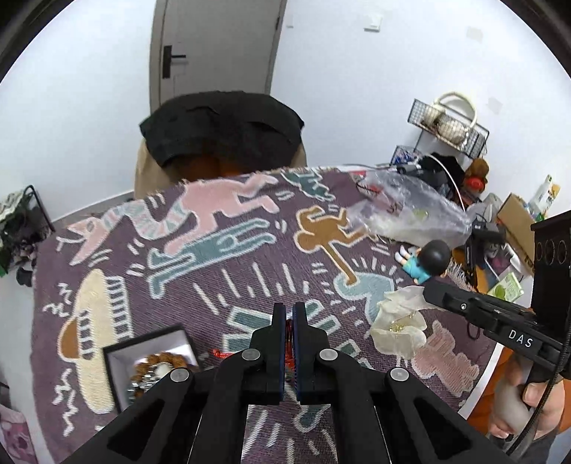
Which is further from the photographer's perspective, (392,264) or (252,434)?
(392,264)

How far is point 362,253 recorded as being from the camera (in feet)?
1.326

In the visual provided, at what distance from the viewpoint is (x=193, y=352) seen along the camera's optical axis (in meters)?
0.185

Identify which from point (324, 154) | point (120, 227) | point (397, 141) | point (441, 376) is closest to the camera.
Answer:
point (441, 376)

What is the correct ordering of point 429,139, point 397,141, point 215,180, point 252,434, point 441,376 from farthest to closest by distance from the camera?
point 397,141, point 429,139, point 215,180, point 441,376, point 252,434

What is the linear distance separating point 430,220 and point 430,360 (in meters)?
0.271

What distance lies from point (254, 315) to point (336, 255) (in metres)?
0.180

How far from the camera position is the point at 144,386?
0.547 ft

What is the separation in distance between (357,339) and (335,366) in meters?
0.246

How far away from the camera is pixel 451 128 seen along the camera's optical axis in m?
0.539

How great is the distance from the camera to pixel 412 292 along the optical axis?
0.595 feet

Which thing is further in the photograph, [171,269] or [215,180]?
[215,180]

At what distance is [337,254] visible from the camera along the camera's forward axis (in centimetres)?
39.0

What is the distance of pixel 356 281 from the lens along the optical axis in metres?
0.352

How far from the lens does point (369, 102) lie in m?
0.902

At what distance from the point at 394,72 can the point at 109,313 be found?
1.177 m

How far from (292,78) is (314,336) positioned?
63.04 inches

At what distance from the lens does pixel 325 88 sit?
109.6cm

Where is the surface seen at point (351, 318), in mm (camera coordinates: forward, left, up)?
(303, -95, -123)

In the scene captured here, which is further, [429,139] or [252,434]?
[429,139]

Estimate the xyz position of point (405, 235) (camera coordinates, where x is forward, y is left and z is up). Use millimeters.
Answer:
(377, -216, -3)

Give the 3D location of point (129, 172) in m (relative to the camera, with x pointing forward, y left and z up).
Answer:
(1.354, 1.125, 0.455)

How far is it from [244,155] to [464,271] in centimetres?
63.0
